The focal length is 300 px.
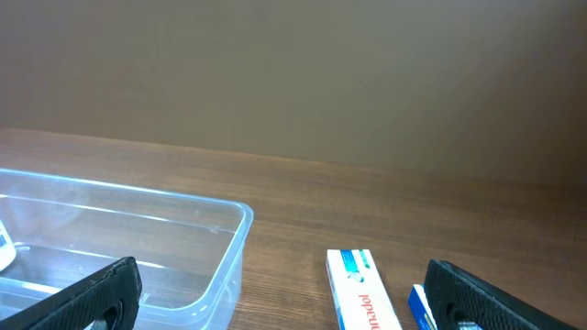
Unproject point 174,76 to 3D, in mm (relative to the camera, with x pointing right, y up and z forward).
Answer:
(-233, 176, 596)

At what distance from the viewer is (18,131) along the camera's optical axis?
2.239 ft

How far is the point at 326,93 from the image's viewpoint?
1.881ft

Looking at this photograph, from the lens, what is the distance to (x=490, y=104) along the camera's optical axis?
545 mm

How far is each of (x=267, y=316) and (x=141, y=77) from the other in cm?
53.4

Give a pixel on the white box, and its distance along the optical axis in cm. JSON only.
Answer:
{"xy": [362, 292], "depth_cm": 30.0}

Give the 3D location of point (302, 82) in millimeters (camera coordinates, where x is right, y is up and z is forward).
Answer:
(22, 155, 570)

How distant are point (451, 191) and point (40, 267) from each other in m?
0.63

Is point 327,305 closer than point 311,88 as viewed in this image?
Yes

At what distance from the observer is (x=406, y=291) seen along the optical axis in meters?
0.33

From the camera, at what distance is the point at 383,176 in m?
0.60

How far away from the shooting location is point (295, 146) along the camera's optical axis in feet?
2.07

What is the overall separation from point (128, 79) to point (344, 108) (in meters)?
0.45

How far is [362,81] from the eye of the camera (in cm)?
55.5

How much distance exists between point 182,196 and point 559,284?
0.45 metres

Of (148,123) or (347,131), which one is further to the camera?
(148,123)

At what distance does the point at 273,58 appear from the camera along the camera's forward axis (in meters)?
0.56

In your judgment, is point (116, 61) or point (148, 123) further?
point (148, 123)
